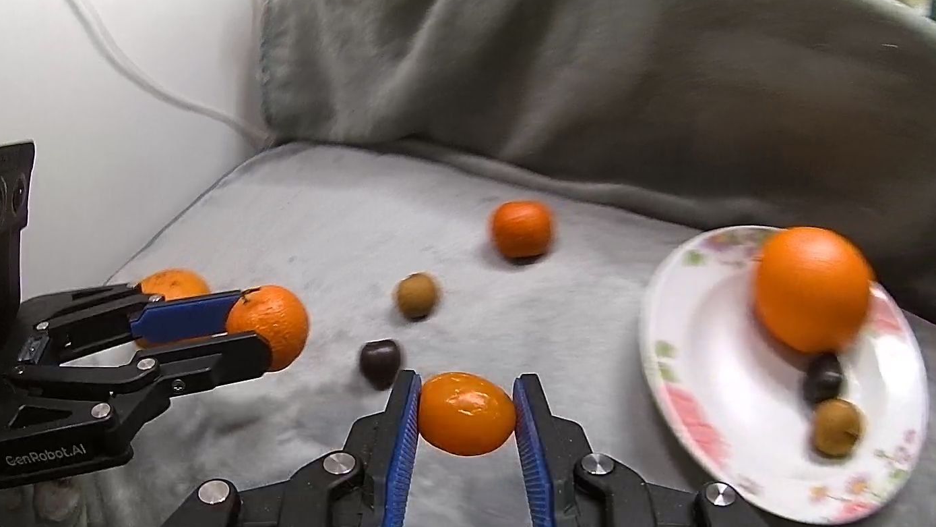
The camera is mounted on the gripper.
Input: In OpenGL-style texture coordinates with v = 0 at the bottom of the image, which has the greater v, the orange kumquat or the brown longan?
Output: the brown longan
Input: If this image were a map with north pointing up, which of the brown longan or the orange kumquat would lie further north?
Output: the brown longan
Input: If you had to point to where the white plate at 696,367 isn't, would you point left or right of centre?
Output: left
Input: Which direction should the dark purple cherry at 381,360 be pushed, away from the camera or toward the camera, so it ends up the same distance from the lens as the orange kumquat?
Output: toward the camera
